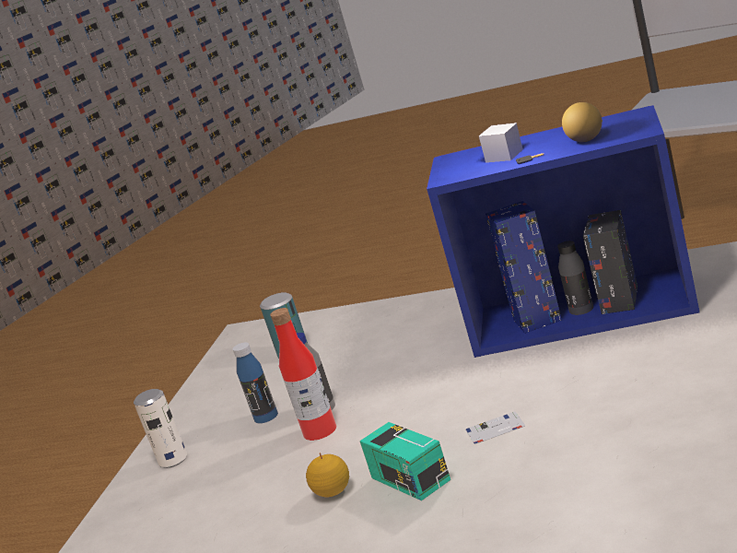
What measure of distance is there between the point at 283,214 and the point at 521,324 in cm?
339.9

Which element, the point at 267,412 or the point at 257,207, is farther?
the point at 257,207

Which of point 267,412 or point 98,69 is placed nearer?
point 267,412

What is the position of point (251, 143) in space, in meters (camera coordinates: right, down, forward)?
(-0.639, -0.730, 6.423)

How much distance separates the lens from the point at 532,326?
6.876 feet

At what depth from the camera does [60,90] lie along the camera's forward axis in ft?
17.485

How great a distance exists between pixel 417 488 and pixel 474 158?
639 mm

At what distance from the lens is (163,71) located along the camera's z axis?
19.281 ft

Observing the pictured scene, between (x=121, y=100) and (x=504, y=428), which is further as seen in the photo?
(x=121, y=100)

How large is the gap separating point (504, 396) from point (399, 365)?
10.96 inches

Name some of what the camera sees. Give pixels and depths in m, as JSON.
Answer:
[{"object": "ball", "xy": [581, 122], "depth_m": 1.933}, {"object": "bottle", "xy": [574, 279], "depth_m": 2.077}]

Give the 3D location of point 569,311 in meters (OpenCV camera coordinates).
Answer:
(0.364, 0.064, 2.119)

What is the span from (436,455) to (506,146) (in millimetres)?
567

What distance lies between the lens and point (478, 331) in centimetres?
211.9

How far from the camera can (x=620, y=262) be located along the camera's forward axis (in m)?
2.028

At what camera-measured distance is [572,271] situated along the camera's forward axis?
207.1cm

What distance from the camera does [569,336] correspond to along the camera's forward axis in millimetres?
2060

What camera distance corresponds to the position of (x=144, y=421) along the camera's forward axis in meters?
2.011
